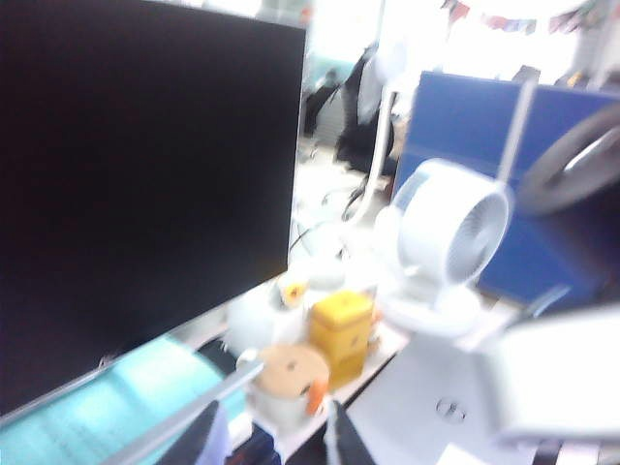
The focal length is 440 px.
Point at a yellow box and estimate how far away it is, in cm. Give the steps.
Pixel: (341, 319)
Edges: (334, 386), (343, 290)
Apparent size = sqrt((343 - 334)^2 + (386 - 290)^2) = 96 px
Actual size: about 14.4 cm
Depth = focal length * actual size / apparent size = 440 * 14.4 / 96 = 66.0 cm
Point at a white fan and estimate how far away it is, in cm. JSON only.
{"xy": [440, 232], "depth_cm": 74.8}
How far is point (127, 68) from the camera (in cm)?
34.6
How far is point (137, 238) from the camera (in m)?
0.40
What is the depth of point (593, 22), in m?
3.60
